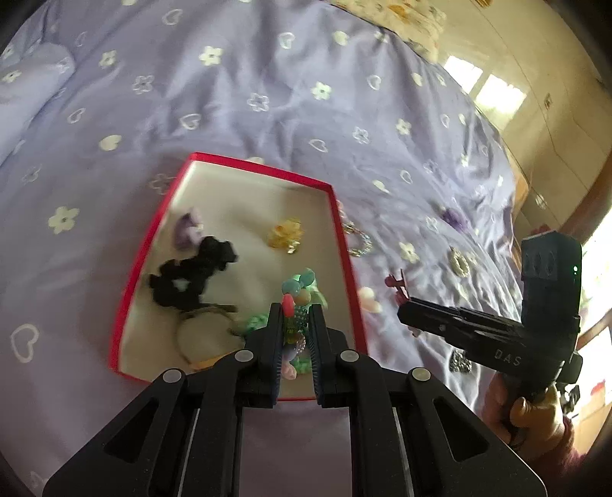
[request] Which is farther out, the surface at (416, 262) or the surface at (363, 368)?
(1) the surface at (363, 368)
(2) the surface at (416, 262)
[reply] 2
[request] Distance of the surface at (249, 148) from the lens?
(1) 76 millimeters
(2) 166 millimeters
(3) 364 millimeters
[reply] 3
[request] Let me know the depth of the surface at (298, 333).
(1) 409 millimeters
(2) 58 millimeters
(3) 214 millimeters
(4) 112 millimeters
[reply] 4
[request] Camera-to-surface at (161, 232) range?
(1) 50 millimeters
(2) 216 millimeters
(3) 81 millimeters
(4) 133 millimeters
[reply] 2
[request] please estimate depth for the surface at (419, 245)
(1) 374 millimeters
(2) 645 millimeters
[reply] 1
